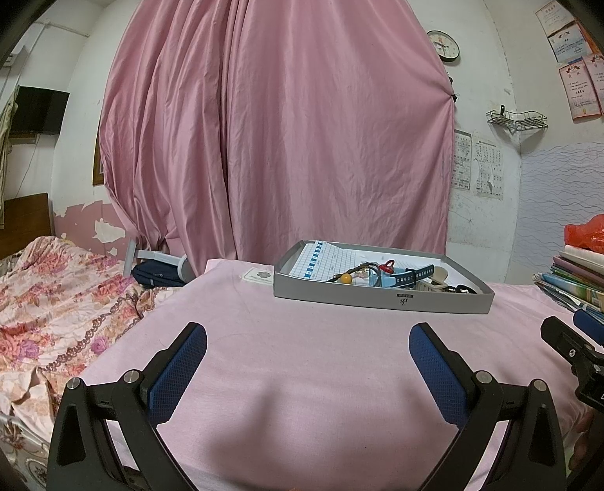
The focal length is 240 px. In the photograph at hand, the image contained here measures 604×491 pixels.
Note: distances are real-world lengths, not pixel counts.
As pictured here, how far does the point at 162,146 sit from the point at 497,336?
49.34 inches

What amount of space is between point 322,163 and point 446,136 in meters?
0.543

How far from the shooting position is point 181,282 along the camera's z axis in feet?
2.666

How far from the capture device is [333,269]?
17.70 inches

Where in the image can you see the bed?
[50,289]

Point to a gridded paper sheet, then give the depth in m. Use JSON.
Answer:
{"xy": [323, 260], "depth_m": 0.473}

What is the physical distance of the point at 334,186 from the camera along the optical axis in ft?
2.983

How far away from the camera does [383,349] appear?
220mm

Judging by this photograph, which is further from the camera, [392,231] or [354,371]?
[392,231]

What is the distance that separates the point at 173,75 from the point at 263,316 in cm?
112.5

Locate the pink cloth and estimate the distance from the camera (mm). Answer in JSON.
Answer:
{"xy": [304, 364], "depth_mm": 196}

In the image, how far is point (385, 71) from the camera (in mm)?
749

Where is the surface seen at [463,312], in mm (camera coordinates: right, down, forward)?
(240, 97, 288)

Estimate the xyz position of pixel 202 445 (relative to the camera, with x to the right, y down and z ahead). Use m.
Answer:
(-0.063, 0.124, 0.101)

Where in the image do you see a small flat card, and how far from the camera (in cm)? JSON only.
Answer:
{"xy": [258, 275], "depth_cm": 40.3}

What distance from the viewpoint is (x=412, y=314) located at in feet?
0.961

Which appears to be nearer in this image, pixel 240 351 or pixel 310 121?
pixel 240 351

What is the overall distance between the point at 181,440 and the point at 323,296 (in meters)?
0.246

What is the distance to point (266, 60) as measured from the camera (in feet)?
2.621

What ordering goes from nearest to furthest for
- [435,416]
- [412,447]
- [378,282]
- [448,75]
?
[412,447], [435,416], [378,282], [448,75]

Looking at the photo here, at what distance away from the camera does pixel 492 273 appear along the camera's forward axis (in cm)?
94.9
